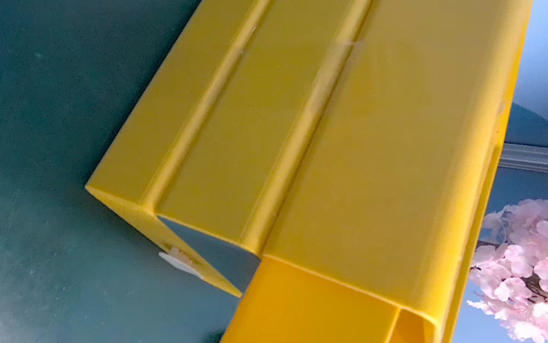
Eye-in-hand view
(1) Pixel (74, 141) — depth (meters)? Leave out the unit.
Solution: 0.23
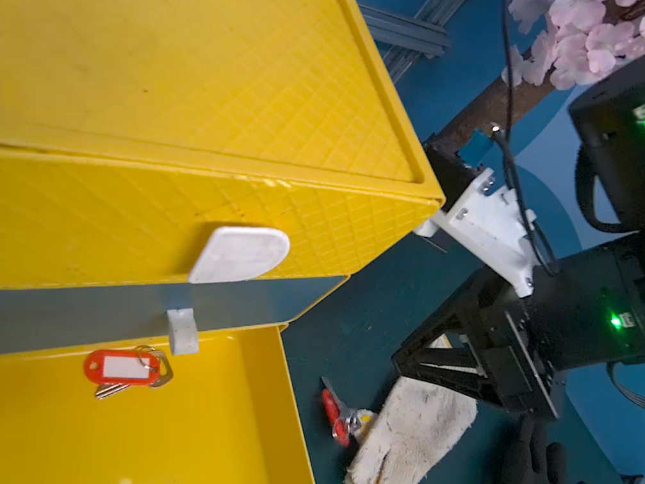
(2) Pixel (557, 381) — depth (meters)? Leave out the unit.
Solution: 0.23
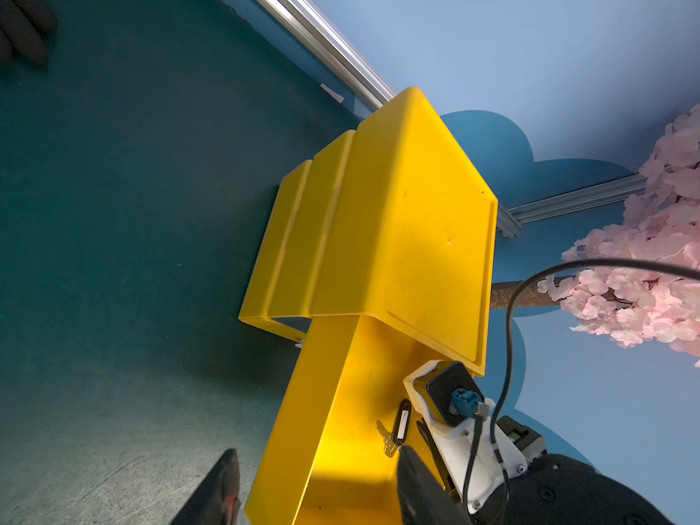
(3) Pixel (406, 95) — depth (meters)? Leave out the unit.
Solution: 0.27
